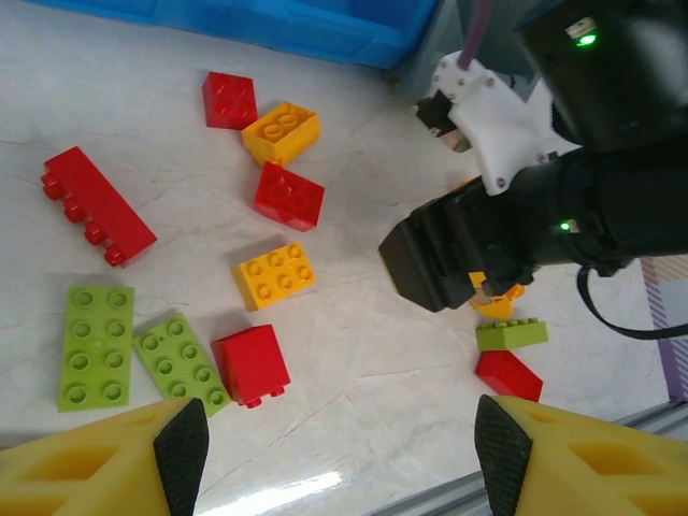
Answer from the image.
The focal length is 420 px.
Of the red block seen at (72, 180) or the yellow brick seen at (269, 278), which one would someone be wrong to call the one on the right in this photo? the red block
In a NumPy image array indexed as img[row, col] with row 0 at the top, is the row index of the red block seen at (72, 180) larger than that of the small red square seen at (249, 359)? no
If this photo were rotated 180 degrees, which side of the red block seen at (72, 180) would the yellow brick seen at (269, 278) be on: left or right? left
